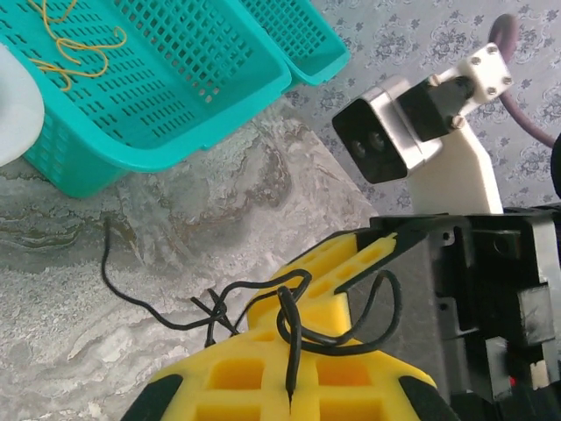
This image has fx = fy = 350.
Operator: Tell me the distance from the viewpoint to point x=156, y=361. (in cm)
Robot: about 23.3 centimetres
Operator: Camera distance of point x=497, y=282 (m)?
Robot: about 0.118 metres
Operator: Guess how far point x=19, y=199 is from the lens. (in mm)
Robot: about 226 millimetres
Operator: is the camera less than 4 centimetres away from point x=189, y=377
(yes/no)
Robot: no
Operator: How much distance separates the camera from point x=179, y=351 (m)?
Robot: about 0.246 metres
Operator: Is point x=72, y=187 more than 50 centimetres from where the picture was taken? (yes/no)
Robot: no
